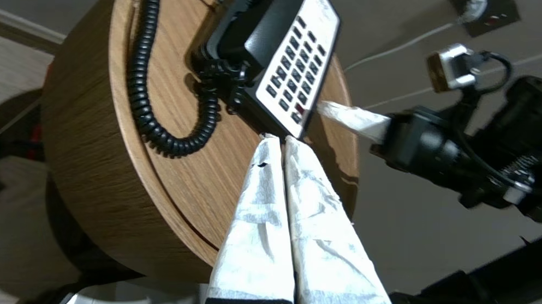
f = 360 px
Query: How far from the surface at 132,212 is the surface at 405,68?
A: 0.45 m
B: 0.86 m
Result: B: 0.86 m
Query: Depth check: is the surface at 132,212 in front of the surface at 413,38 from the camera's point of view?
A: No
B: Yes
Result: B: Yes
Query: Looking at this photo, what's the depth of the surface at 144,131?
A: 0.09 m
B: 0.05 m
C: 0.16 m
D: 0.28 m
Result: D: 0.28 m
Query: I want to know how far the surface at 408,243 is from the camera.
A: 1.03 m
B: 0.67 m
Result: A: 1.03 m
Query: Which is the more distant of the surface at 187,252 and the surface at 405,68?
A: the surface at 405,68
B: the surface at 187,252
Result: A: the surface at 405,68
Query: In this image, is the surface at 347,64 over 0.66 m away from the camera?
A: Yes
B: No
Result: A: Yes
